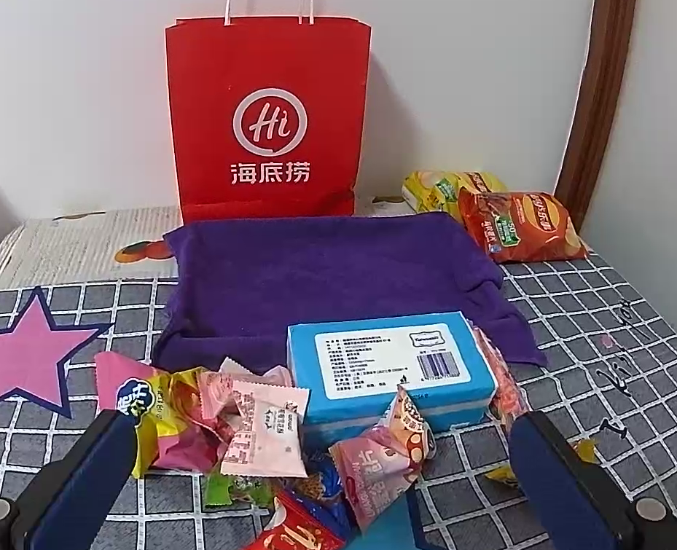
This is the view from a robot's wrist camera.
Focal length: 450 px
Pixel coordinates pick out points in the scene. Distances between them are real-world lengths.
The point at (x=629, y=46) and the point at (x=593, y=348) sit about 0.556m from each other.
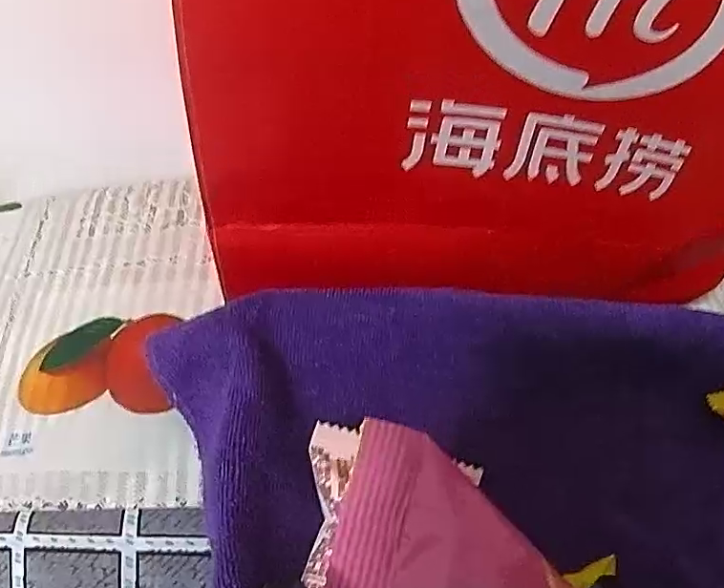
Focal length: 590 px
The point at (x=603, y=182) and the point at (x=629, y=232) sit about 0.030m from each other.
